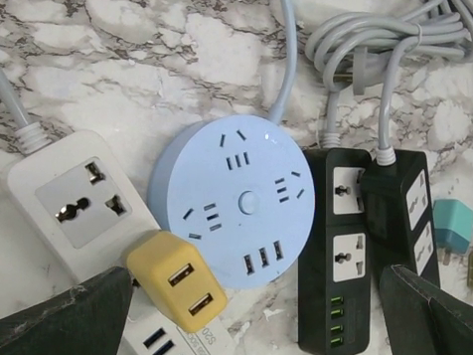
Should the gripper move right or left so that it ends up farther from the round pale blue socket hub at (236, 201)? Format: JSON
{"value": "right"}
In this wrist-camera shot, is the long white plastic power strip at (83, 203) to the right or the left of the round pale blue socket hub at (236, 201)? Format: JSON
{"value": "left"}
